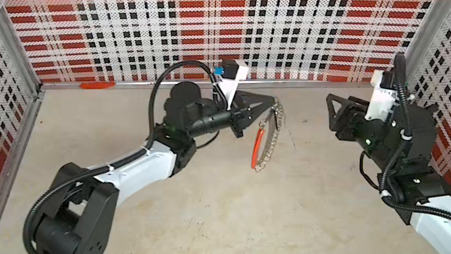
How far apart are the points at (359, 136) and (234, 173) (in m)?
0.406
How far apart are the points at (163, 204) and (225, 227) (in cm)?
16.5
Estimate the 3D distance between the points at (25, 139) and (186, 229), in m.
0.558
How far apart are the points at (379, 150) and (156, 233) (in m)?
0.539
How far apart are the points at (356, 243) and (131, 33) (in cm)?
83.3
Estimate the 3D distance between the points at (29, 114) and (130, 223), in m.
0.550
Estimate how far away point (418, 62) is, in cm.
116.5
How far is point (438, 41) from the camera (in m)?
1.093
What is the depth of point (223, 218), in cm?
94.7
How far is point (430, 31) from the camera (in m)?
1.088
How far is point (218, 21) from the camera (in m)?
1.127
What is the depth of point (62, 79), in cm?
128.3
